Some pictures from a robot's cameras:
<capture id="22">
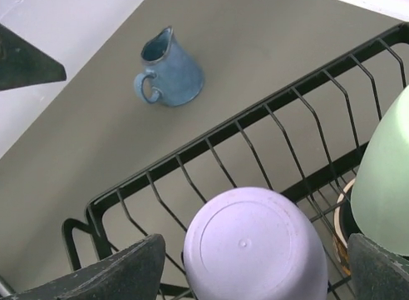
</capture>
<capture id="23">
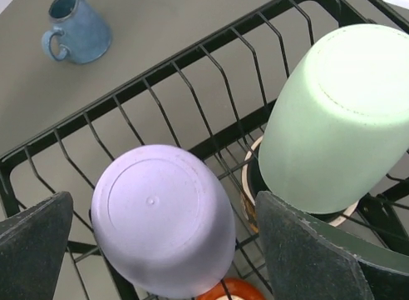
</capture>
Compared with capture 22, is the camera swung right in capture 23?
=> Yes
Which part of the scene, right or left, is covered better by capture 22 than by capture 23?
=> Left
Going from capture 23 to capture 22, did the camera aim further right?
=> No
